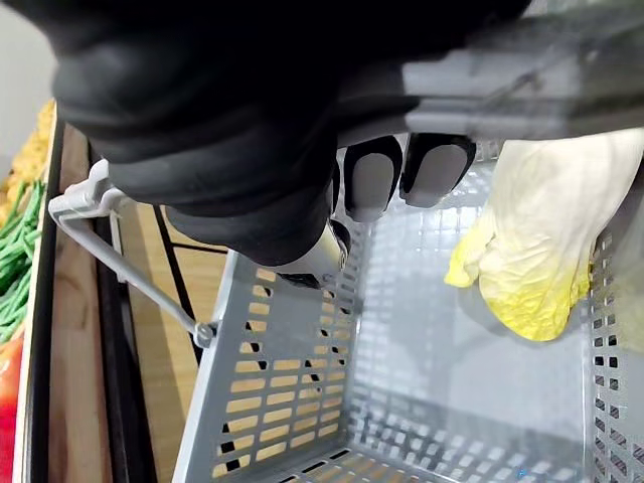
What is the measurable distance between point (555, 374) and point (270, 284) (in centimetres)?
23.6

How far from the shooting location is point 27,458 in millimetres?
241

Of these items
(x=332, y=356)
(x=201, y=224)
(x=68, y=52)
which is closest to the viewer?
(x=68, y=52)

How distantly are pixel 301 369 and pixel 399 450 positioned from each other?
11.6 centimetres

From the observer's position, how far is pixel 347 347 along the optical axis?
1.075 feet

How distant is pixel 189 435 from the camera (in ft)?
0.667

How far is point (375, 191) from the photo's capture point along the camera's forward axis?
0.101 m

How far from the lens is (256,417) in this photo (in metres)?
0.237

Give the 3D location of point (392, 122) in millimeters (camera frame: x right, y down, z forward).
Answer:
(17, -28, 64)

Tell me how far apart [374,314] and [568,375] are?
16.4 cm

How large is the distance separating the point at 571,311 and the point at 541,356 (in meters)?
0.044

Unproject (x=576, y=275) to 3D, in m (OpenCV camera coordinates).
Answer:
(0.185, 0.016, 0.213)

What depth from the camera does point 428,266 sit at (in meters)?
0.312

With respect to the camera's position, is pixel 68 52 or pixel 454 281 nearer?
pixel 68 52

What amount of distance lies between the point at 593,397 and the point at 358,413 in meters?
0.190

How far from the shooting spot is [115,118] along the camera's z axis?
4.5 centimetres

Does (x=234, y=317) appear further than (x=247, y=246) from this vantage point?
Yes

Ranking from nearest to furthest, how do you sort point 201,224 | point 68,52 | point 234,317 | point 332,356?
point 68,52 → point 201,224 → point 234,317 → point 332,356

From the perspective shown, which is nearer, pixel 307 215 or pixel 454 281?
pixel 307 215

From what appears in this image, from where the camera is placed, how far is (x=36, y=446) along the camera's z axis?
250mm

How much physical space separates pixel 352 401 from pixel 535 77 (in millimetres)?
320

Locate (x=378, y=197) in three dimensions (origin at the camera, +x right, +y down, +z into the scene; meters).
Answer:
(0.022, -0.019, 0.104)

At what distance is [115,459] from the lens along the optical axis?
0.282 m
